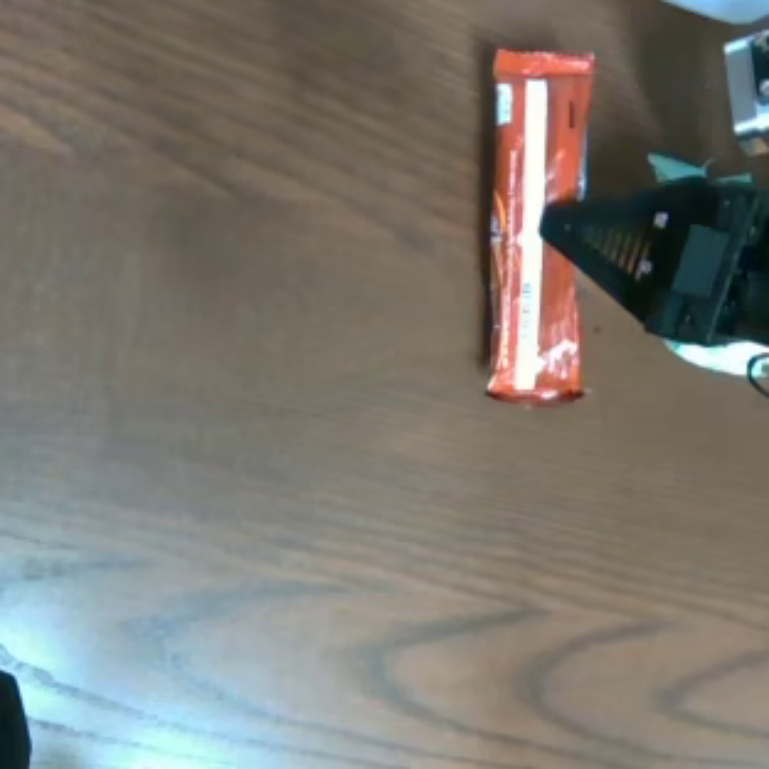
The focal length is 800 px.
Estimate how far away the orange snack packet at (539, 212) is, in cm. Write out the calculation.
Physical span ≈ 17.9 cm
Endpoints: (534, 403), (545, 53)
Apparent span = √((545 − 534)² + (403 − 53)²) = 350 px
Depth = focal length × physical span / apparent span = 800 × 17.9 / 350 = 40.9 cm
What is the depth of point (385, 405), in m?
0.421
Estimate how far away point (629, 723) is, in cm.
47.2
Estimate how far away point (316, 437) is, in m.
0.410
